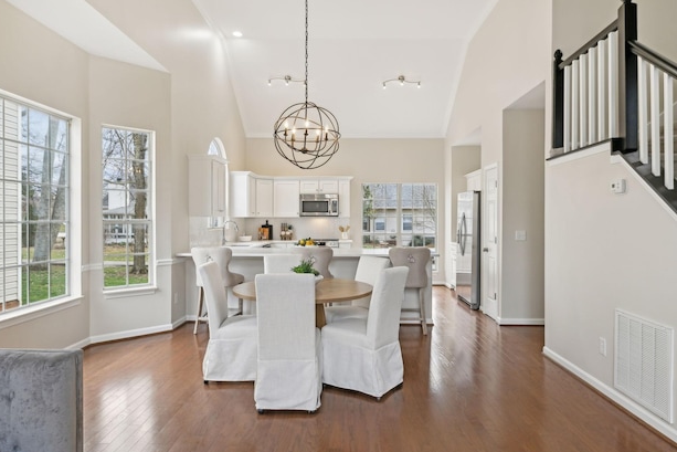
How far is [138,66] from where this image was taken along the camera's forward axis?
15.7 ft

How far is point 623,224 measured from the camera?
302cm

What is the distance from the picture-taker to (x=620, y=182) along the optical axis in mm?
3023

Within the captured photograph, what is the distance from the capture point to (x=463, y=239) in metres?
6.69

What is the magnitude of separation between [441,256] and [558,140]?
4667mm

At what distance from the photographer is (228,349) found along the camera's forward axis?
343cm

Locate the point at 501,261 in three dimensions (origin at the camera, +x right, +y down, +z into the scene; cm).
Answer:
(203, 44, 533)

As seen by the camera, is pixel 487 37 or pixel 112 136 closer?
pixel 112 136

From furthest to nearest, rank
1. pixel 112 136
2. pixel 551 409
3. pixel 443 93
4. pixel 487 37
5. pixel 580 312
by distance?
pixel 443 93 > pixel 487 37 > pixel 112 136 > pixel 580 312 > pixel 551 409

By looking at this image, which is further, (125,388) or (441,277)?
(441,277)

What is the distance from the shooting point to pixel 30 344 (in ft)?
12.1

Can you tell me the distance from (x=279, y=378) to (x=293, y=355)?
179 millimetres

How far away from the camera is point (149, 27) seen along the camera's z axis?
14.7 feet

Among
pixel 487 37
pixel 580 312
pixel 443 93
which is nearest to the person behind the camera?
pixel 580 312

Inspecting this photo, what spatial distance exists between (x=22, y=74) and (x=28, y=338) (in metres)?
2.21

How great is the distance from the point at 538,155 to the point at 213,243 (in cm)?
464

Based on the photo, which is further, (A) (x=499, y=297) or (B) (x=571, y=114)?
(A) (x=499, y=297)

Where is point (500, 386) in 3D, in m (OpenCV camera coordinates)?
(1.29, 1.27, 3.40)

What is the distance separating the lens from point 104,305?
4632 mm

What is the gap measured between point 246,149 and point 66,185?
4.75 metres

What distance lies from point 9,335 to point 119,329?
1311mm

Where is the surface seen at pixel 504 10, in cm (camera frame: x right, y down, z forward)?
(205, -267, 533)

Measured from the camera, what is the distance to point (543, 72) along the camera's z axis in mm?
4311
